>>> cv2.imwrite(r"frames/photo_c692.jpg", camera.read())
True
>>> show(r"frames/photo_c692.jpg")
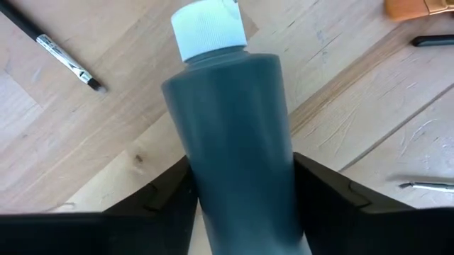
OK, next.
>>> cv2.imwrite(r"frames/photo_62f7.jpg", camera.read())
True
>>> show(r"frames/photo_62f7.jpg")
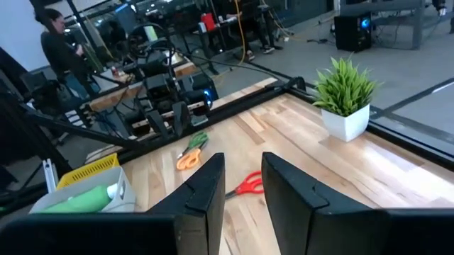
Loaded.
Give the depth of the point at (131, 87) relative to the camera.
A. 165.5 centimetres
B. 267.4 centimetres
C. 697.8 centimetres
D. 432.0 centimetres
A.
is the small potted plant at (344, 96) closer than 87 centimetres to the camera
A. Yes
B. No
A.
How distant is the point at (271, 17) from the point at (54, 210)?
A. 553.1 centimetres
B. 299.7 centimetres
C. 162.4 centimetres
A.
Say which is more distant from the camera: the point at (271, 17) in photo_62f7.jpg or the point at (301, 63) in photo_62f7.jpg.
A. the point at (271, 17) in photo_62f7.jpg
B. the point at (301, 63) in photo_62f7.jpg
A.
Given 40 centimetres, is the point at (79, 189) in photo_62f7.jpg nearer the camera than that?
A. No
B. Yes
A.
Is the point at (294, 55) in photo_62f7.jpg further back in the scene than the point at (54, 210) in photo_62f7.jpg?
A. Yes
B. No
A.
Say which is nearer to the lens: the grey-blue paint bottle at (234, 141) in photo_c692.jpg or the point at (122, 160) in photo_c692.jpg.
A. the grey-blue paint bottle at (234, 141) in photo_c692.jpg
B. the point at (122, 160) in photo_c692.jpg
A.
